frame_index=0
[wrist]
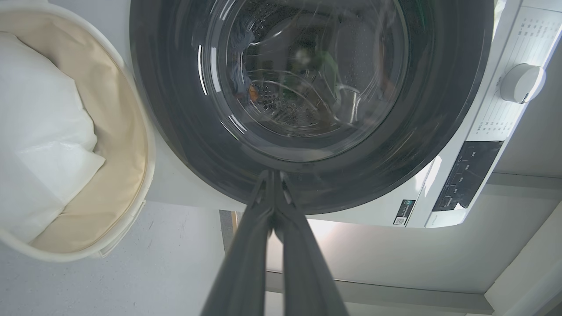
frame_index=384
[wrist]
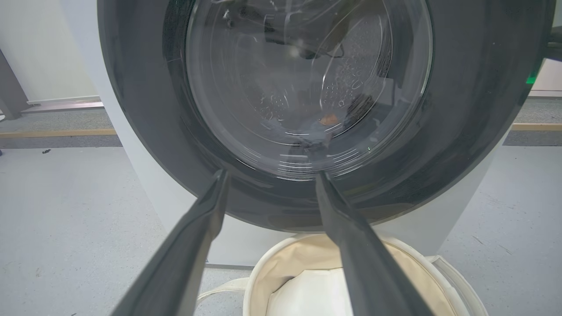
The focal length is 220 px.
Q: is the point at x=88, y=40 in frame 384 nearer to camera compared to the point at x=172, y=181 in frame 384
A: yes
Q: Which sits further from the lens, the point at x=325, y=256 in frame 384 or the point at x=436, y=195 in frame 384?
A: the point at x=325, y=256 in frame 384
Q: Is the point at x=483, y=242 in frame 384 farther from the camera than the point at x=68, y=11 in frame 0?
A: yes
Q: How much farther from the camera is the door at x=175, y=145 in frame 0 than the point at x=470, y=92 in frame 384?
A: 0.143 m
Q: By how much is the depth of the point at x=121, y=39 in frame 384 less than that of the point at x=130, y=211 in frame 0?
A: 0.083 m
